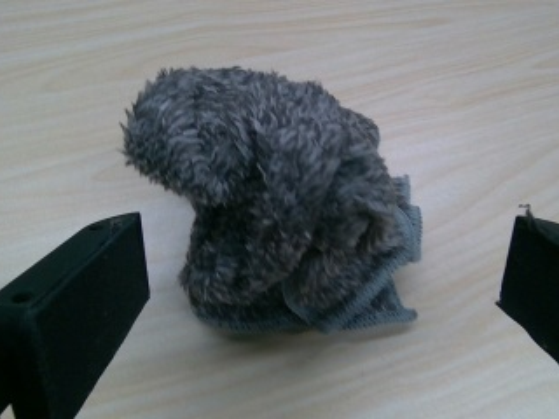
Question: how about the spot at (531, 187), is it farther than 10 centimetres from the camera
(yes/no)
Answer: Yes.

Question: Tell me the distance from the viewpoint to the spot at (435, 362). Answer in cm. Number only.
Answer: 16.2

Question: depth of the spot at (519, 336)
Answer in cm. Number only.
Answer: 16.8

